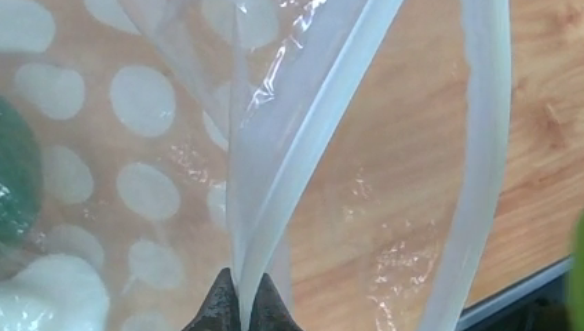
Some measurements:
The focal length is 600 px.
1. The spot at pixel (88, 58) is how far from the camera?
Roughly 303 mm from the viewpoint.
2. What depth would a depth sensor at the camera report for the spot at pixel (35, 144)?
About 284 mm.
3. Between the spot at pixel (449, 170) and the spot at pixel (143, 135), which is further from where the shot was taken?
That's the spot at pixel (449, 170).
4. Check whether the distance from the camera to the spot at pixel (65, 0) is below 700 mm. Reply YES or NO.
YES.
